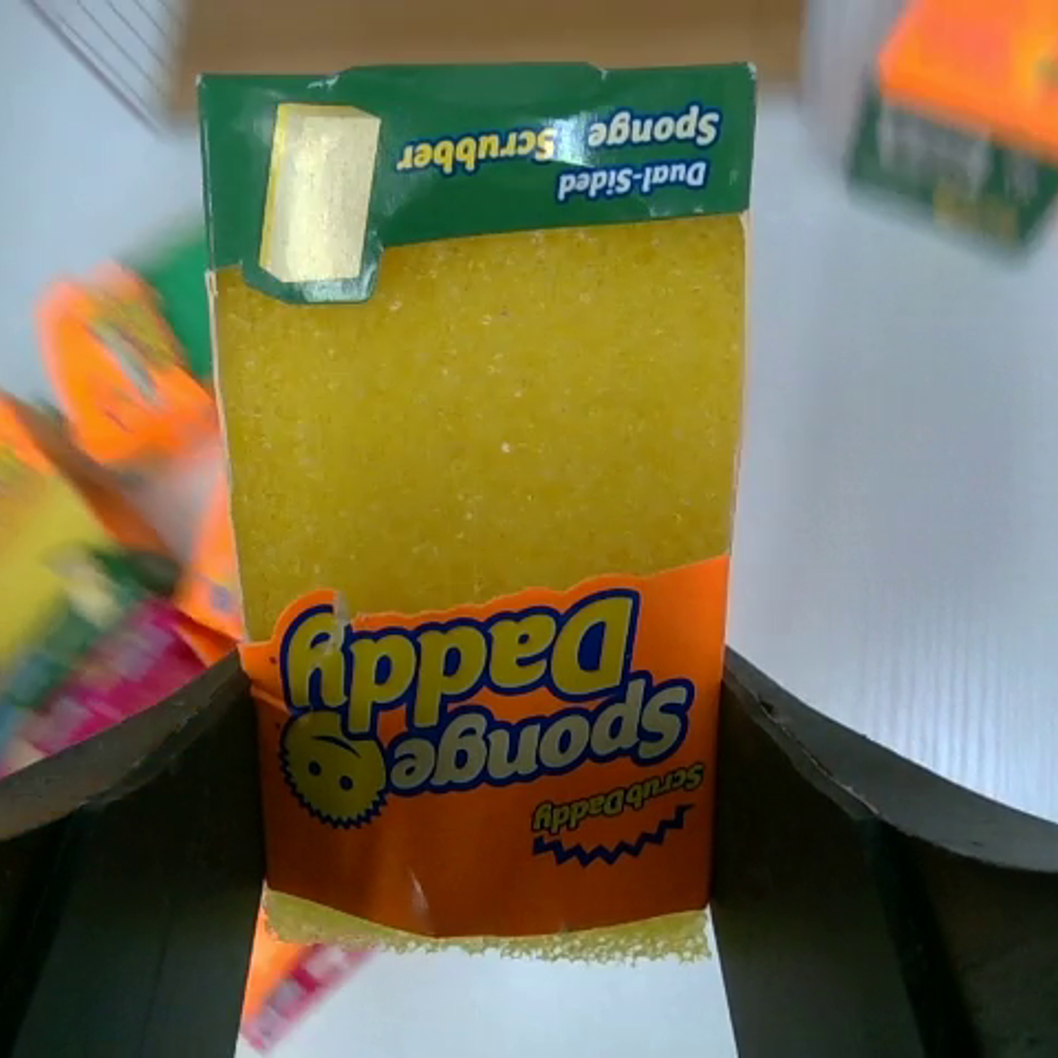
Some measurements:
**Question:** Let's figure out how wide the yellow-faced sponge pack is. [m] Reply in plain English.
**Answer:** roughly 0.062 metres

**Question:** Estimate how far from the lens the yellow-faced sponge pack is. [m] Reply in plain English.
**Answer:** 0.101 metres or so.

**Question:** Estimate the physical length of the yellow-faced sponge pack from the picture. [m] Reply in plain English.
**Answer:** About 0.108 metres, I think.

